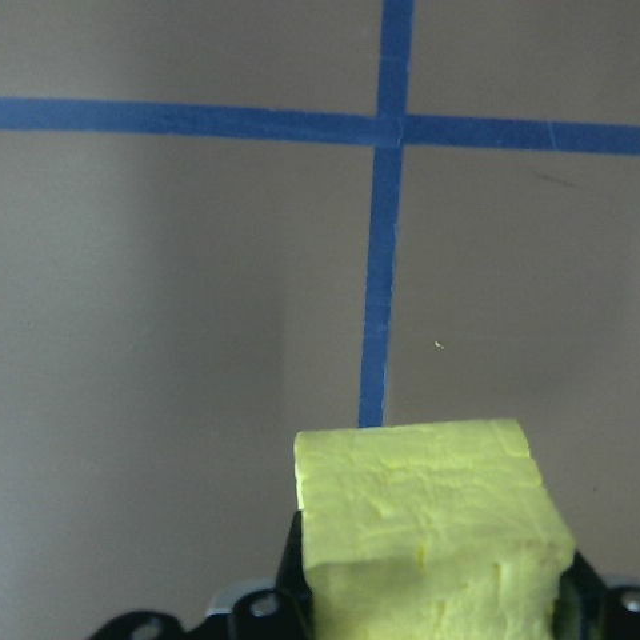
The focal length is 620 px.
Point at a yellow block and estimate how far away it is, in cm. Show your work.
Position in the image: (439, 539)
Endpoints: (303, 543), (565, 526)
Size in pixels = √((565 - 303)² + (543 - 526)²) = 263 px
True size ≈ 5.7 cm
Depth = focal length · true size / size in pixels = 620 · 5.7 / 263 = 13.4 cm
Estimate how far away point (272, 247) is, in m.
0.220
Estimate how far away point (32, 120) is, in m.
0.202
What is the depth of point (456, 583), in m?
0.129
